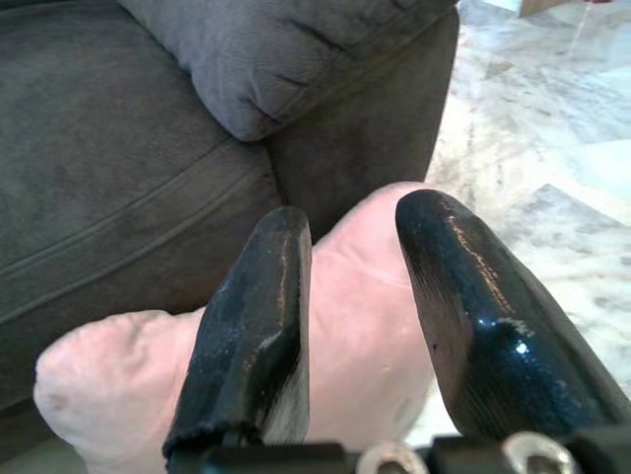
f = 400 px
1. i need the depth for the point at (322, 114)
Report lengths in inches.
Maybe 14.6 in.
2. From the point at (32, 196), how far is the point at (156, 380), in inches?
Looks like 7.0 in.
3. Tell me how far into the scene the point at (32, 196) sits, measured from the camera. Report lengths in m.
Close to 0.317 m.
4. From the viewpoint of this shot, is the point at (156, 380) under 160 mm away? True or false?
false
